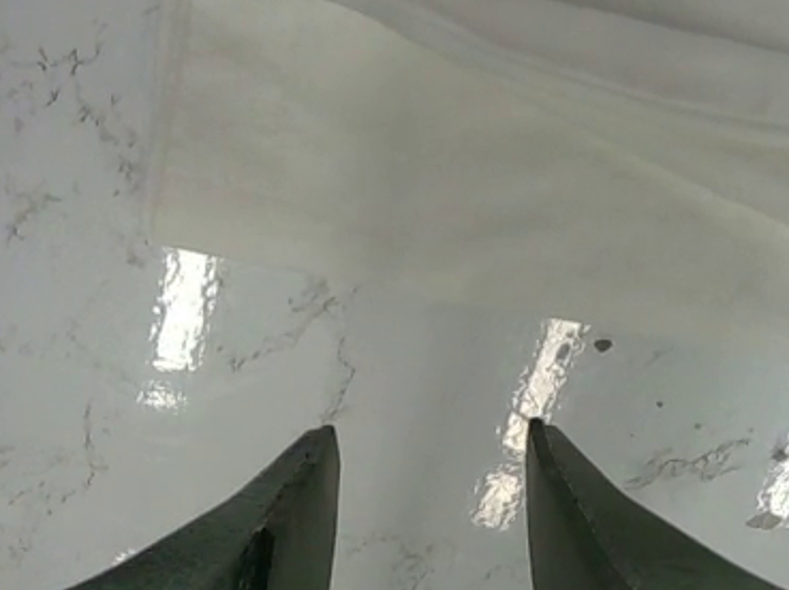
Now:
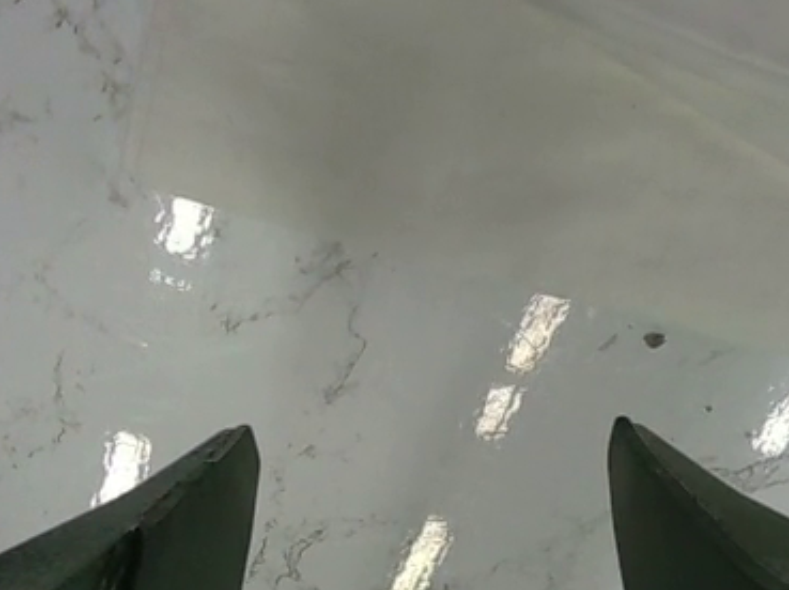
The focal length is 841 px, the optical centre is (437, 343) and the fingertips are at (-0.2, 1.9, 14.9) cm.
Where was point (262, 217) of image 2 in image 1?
[258, 264]
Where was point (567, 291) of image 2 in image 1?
[521, 307]
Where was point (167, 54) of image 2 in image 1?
[174, 132]
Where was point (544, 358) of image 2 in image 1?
[509, 369]
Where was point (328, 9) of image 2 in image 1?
[302, 87]
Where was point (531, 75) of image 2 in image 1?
[469, 126]
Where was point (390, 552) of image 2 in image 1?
[391, 568]
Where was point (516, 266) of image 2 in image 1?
[474, 287]
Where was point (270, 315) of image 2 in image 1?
[269, 352]
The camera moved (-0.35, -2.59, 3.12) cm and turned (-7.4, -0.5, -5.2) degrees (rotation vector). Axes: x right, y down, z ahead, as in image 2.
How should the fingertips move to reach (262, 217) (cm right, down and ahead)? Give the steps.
Match in image 1: (258, 264)
Lens distortion: small
Without the rotation = (258, 264) rotated by (7.4, 0.5, 5.2) degrees = (275, 137)
Shift in y = 137 - 217 = -80 px
Pixels from centre = 137 - 343 = -206 px
Depth = (focal length × move down - pixels from centre × move ahead) / shift = (841 × (-2.59) - (-206) × 3.12) / (-80) = (-2178.19 - (-642.72)) / (-80) = -1535.47 / (-80) = 19.2 cm
Right of the camera = (x - centre x) × depth / focal length = (262 - 437) × 19.2 / 841 = -4.0 cm
Down from the camera = (y - centre y) × depth / focal length = (217 - 343) × 19.2 / 841 = -2.9 cm
Offset = (right, down, depth) - fingertips = (-4.0, -2.9, 19.2) - (-0.2, 1.9, 14.9) = (-3.8, -4.8, 4.3) cm
Would closing now pinch that exact spot? no
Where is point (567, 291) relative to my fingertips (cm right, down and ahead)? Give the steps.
Match in image 1: (521, 307)
Lens distortion: small
Without the rotation = (521, 307) rotated by (7.4, 0.5, 5.2) degrees = (538, 205)
Shift in y = 205 - 291 = -86 px
Pixels from centre = 205 - 343 = -138 px
Depth = (focal length × move down - pixels from centre × move ahead) / shift = (841 × (-2.59) - (-138) × 3.12) / (-86) = (-2178.19 - (-430.56)) / (-86) = -1747.63 / (-86) = 20.3 cm
Right of the camera = (x - centre x) × depth / focal length = (567 - 437) × 20.3 / 841 = 3.1 cm
Down from the camera = (y - centre y) × depth / focal length = (291 - 343) × 20.3 / 841 = -1.3 cm
Offset = (right, down, depth) - fingertips = (3.1, -1.3, 20.3) - (-0.2, 1.9, 14.9) = (3.3, -3.2, 5.4) cm
Would closing now pinch that exact spot? no
